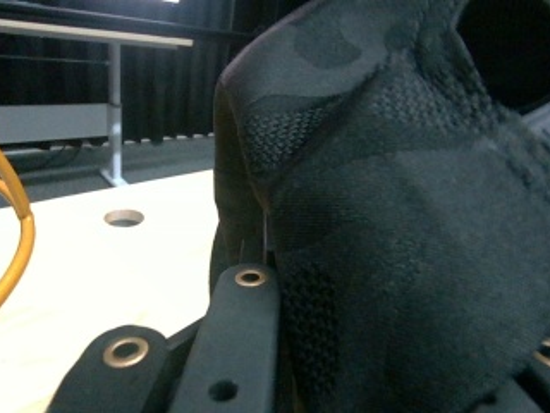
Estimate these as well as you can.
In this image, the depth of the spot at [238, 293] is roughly 7.4 cm.
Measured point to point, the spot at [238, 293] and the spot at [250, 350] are 1.5 cm apart.
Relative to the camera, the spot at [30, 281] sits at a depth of 34.7 cm.
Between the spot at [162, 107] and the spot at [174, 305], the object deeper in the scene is the spot at [162, 107].
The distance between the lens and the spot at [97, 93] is 178.8 cm.
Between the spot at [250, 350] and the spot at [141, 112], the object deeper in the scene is the spot at [141, 112].
